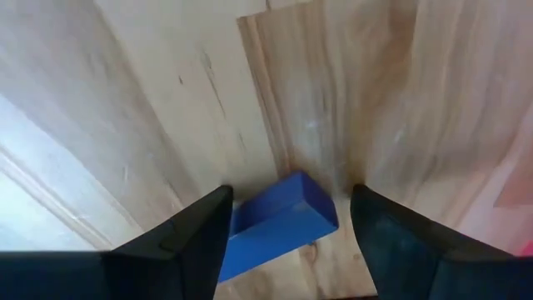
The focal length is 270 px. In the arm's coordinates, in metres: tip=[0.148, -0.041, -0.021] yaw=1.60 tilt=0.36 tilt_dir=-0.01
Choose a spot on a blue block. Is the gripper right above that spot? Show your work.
Blue block: at (279, 224)
Spot straight below the gripper: (293, 199)
Error right in the picture ~ -0.006 m
Error up in the picture ~ 0.004 m
Picture right, in the arm's axes = (cos(yaw), sin(yaw)) = (cos(1.60), sin(1.60)) = (-0.029, 1.000)
Picture up, in the arm's axes = (-sin(yaw), cos(yaw)) = (-1.000, -0.029)
Move = error right * picture right + error up * picture up = -0.006 * (-0.029, 1.000) + 0.004 * (-1.000, -0.029) = (-0.004, -0.006) m
Target = tip + move = (0.148, -0.041) + (-0.004, -0.006) = (0.144, -0.047) m
Distance to move = sqrt((-0.004)**2 + (-0.006)**2) = 0.007 m
Lined up (within 0.02 m)? 0.007 < 0.02, so yes
